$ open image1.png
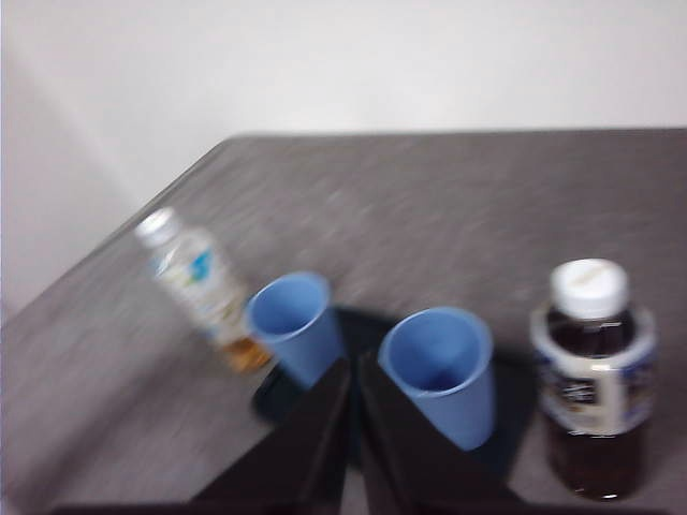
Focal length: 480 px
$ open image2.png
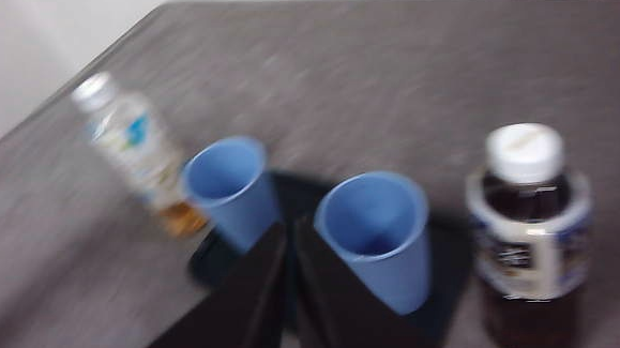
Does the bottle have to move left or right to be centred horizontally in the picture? left
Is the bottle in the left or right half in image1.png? right
